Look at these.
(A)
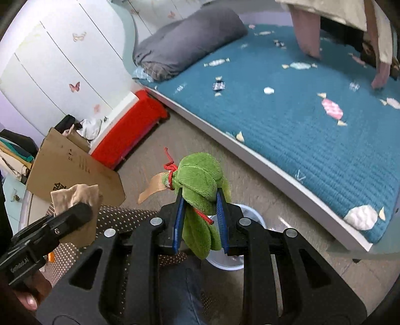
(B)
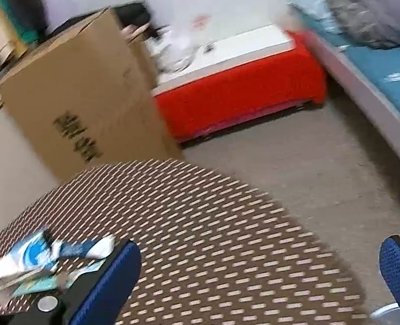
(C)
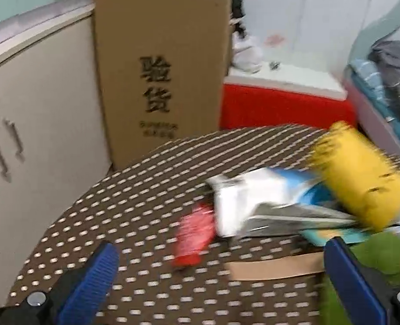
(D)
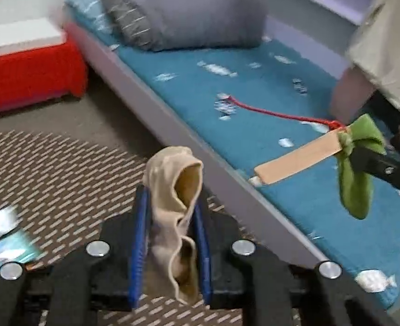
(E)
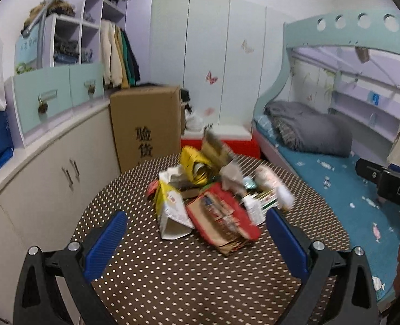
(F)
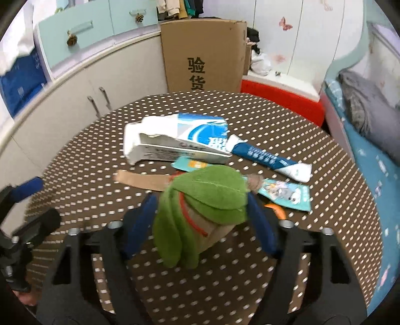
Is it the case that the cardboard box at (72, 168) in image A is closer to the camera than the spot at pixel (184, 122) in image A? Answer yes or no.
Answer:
yes
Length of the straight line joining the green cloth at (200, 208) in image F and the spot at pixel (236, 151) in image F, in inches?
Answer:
approx. 3.7 in
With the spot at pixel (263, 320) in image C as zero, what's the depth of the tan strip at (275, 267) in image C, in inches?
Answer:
approx. 1.2 in
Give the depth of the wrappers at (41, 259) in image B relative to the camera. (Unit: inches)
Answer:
approx. 12.2 in
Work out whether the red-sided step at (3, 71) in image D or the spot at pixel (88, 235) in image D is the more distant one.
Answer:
the red-sided step at (3, 71) in image D
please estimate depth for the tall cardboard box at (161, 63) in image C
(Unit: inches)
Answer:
approx. 33.7 in
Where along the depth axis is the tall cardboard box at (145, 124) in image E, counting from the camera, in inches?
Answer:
approx. 39.8 in
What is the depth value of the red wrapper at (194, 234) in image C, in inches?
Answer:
approx. 7.6 in
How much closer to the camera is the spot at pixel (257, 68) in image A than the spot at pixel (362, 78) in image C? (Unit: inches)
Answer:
26.6 in
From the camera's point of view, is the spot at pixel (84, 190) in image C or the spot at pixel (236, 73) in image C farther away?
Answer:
the spot at pixel (236, 73) in image C
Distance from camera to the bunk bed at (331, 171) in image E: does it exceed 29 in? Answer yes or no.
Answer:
yes
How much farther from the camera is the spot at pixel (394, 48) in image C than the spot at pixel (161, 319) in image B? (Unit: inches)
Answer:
36.3 in
